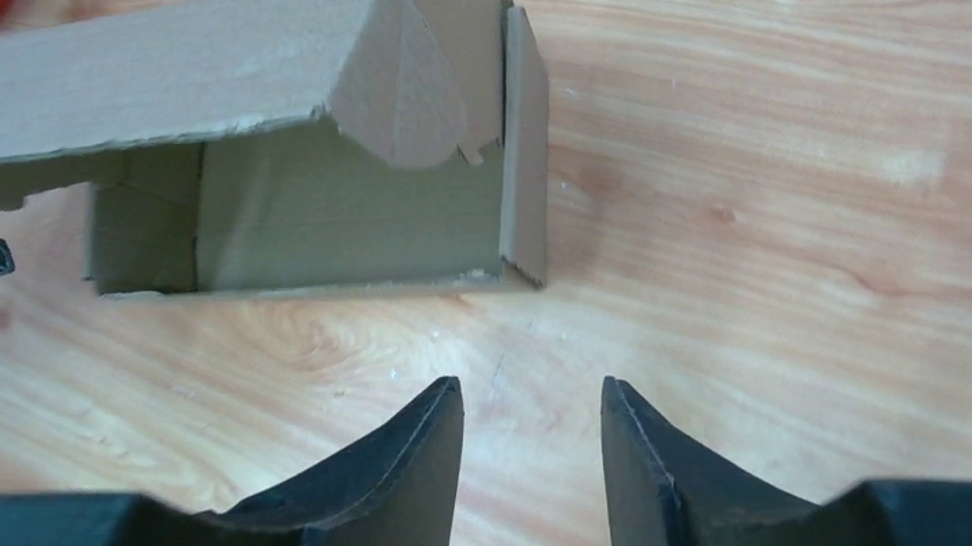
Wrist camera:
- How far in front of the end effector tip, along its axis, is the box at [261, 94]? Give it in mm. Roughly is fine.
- approximately 20 millimeters
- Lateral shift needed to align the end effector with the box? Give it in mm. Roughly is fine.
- 44 millimeters left
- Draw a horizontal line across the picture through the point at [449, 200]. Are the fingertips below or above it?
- below
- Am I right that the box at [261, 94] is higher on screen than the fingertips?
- yes
